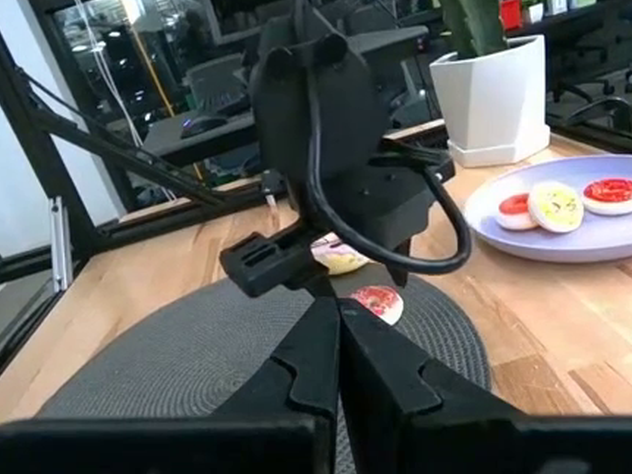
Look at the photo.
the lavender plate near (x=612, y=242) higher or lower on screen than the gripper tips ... higher
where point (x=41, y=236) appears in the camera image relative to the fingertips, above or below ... above
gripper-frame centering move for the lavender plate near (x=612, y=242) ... right: 9.8 inches, then down: 3.4 inches
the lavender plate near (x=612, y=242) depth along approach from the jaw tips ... 10.5 inches
